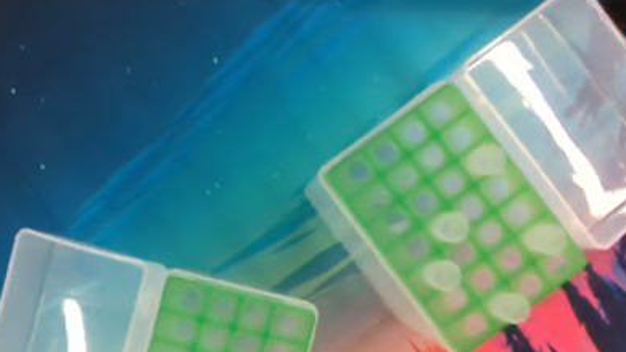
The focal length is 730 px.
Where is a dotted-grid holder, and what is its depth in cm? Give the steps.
Pixel: (430, 188)
Edge pixels: (383, 125), (526, 316)
Apparent size = √((526 − 383)² + (316 − 125)²) = 239 px
Physical size ≈ 12.3 cm
Depth = focal length × physical size ÷ apparent size = 730 × 12.3 ÷ 239 = 37.6 cm
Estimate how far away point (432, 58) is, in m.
0.521
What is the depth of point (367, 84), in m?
0.522
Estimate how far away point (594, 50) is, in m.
0.436
